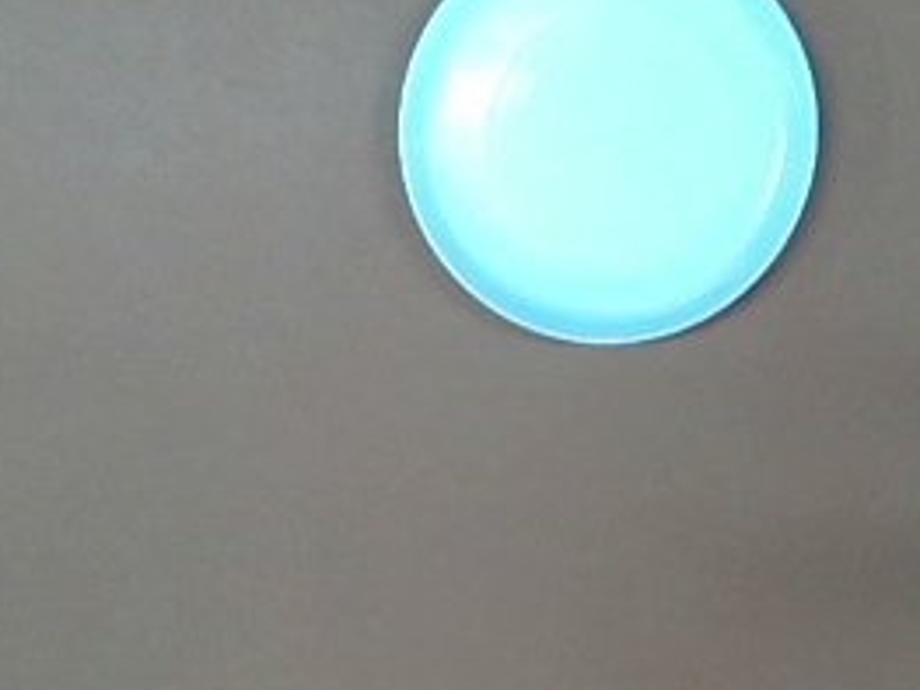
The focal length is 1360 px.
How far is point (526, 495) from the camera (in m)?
0.65
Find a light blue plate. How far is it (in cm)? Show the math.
Pixel: (606, 99)
Edge pixels: (400, 129), (816, 129)
Span in pixels = 816 - 400 = 416 px
Actual span ≈ 18.5 cm
Distance from the camera = focal length × actual span / span in pixels = 1360 × 18.5 / 416 = 60.5 cm
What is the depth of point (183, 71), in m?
0.62
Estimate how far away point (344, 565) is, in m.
0.66
